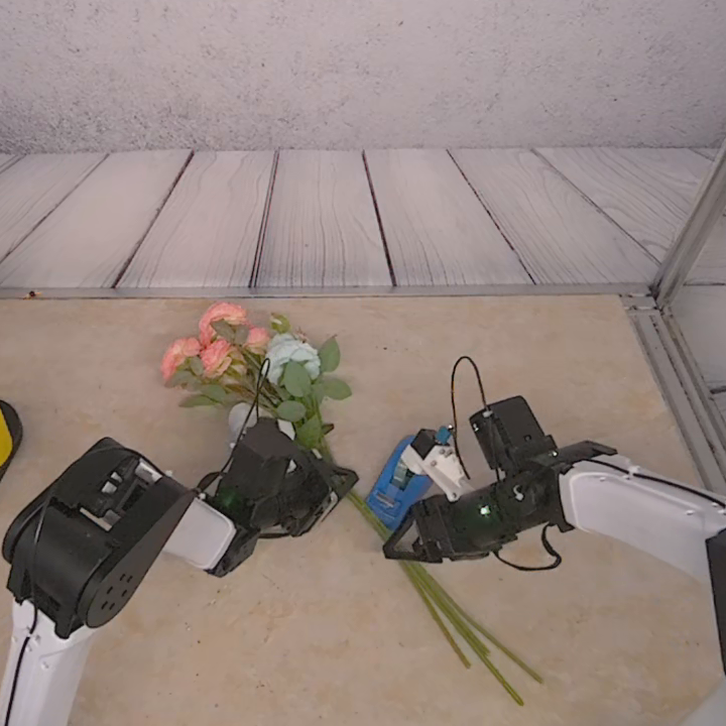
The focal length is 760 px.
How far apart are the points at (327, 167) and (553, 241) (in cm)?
39.4
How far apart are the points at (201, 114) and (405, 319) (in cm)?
44.5
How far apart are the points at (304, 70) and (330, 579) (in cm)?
64.9
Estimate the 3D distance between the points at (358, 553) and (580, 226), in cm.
63.2
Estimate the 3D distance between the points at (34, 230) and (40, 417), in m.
0.302
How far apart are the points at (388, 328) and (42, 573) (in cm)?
75.8
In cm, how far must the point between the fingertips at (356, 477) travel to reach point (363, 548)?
9.2
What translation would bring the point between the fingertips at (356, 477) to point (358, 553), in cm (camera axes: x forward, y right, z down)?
-4.8, -0.3, 8.5
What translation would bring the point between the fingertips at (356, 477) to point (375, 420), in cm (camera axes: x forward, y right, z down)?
8.6, 3.7, -6.5
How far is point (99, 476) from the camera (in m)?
0.603
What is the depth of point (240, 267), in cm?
124.1
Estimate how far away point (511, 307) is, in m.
1.226
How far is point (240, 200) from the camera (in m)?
1.141
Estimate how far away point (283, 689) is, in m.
0.843
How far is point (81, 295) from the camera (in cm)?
126.8
